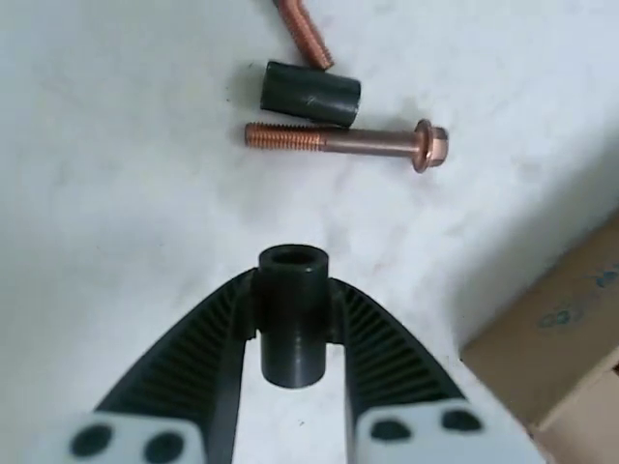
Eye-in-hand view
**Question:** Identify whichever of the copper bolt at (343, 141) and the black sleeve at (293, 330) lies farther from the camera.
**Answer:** copper bolt

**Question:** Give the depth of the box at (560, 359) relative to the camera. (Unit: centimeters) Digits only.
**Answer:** 14.9

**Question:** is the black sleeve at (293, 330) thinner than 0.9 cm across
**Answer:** nope

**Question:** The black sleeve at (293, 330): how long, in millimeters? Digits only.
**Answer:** 42

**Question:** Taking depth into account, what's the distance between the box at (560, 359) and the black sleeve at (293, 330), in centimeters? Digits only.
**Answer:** 9.5

